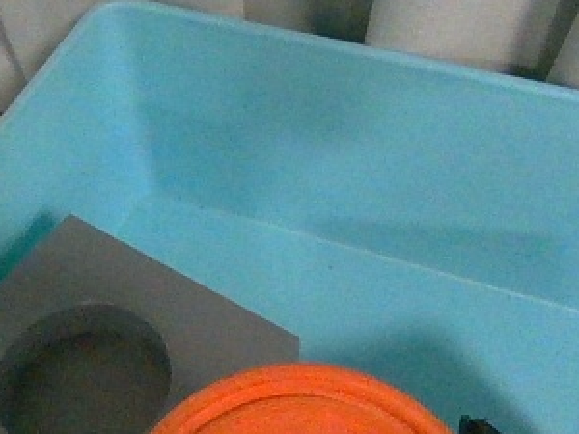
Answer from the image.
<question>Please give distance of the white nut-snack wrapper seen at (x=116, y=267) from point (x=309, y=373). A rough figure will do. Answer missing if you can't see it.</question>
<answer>missing</answer>
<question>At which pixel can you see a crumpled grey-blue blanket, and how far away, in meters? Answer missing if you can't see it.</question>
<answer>missing</answer>
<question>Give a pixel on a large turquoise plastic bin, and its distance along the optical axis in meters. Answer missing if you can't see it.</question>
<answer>(x=155, y=112), 0.32 m</answer>
